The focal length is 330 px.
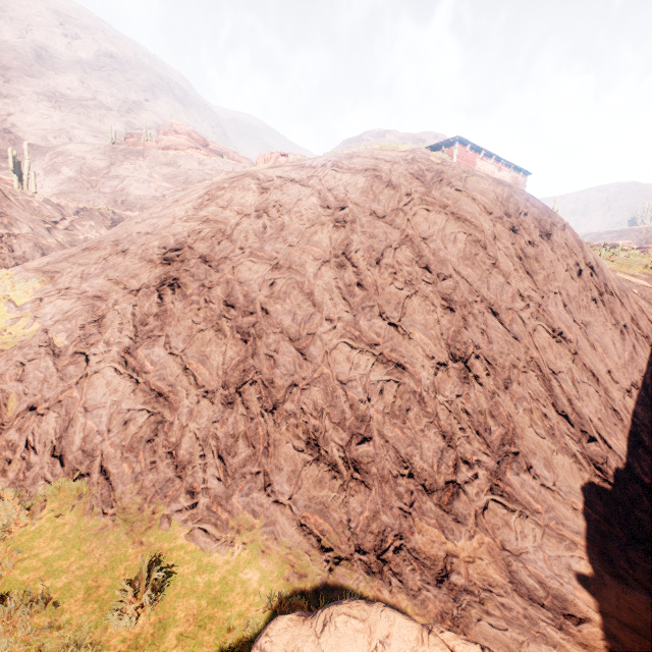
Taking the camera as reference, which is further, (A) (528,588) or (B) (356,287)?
(B) (356,287)

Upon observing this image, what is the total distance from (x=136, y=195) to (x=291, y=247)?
43.2m

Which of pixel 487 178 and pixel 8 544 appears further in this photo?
pixel 487 178

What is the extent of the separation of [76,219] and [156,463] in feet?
102

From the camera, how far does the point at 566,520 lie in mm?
4949

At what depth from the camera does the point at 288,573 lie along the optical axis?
3.91 m

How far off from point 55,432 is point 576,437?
8844 millimetres

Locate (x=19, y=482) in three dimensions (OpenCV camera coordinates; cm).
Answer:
(-446, 228, 475)

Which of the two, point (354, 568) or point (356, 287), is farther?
point (356, 287)

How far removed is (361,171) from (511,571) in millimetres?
9603

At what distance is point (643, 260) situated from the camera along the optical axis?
1380cm

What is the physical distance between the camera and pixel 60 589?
3529mm

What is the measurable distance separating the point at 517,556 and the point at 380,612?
3521 mm

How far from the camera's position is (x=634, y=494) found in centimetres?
552

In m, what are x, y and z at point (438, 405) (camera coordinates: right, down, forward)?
(2.00, 1.42, 5.80)

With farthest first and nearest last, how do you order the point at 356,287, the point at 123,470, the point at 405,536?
the point at 356,287
the point at 123,470
the point at 405,536

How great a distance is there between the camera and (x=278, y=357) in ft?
20.4

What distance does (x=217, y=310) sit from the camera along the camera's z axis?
694 cm

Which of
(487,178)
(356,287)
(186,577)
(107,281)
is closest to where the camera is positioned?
(186,577)

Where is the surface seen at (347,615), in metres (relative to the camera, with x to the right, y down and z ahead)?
(0.13, 1.78, 2.01)

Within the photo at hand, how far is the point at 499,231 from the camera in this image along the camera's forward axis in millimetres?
7996

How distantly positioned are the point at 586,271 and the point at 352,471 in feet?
24.6

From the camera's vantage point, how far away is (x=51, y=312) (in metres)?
7.11
